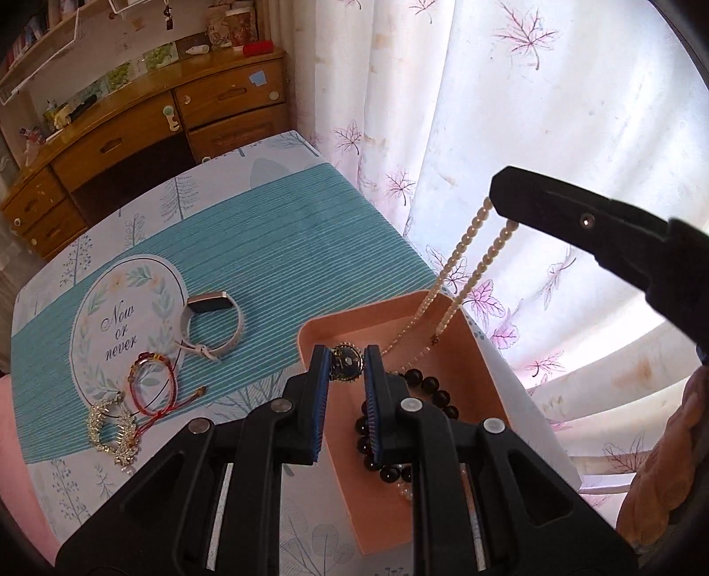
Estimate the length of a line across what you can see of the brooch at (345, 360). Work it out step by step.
True span ≈ 1.9 cm
Opposite edges: (345, 342), (347, 381)
Span in the image = √((347 − 345)² + (381 − 342)²) = 39 px
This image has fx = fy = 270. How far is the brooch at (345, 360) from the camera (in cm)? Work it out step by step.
Distance = focal length × true span ÷ span in the image = 270 × 1.9 ÷ 39 = 13.2 cm
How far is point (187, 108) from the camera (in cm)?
58.9
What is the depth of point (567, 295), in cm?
20.9
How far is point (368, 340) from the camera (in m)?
0.232
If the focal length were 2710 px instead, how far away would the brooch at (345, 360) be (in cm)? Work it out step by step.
Distance = focal length × true span ÷ span in the image = 2710 × 1.9 ÷ 39 = 132.0 cm
